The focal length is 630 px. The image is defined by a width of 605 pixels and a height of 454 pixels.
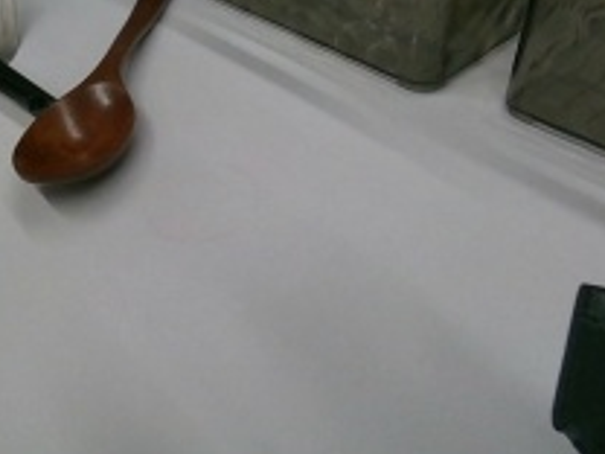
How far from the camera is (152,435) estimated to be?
6.08 inches

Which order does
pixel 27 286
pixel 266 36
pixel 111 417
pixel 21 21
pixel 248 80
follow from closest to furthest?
pixel 111 417, pixel 27 286, pixel 248 80, pixel 266 36, pixel 21 21

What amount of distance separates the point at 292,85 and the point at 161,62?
6.2cm

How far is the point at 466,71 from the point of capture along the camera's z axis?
260 mm

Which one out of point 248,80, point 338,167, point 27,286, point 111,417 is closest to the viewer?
point 111,417

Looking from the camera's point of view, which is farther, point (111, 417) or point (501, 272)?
point (501, 272)

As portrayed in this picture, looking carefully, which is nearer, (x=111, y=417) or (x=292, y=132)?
(x=111, y=417)

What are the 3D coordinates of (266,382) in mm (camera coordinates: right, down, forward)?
(-10, 41, 165)

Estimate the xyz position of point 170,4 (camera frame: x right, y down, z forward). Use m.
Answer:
(-0.066, -0.111, 0.311)

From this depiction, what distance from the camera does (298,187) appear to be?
216 mm

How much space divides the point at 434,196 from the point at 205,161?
0.079m

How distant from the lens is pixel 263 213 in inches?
8.20

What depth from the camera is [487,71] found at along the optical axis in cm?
26.0

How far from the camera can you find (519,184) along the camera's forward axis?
21.4 centimetres

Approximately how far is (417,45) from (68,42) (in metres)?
0.162

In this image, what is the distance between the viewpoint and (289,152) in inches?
9.00

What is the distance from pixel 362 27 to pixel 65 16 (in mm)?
156

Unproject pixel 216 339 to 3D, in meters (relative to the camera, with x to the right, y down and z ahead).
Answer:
(-0.024, 0.031, 0.175)

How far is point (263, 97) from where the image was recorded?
0.828ft

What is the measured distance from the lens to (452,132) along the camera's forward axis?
233 millimetres

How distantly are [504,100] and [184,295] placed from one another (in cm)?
13.7

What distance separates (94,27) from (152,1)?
3.1cm

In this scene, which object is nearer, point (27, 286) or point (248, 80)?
point (27, 286)
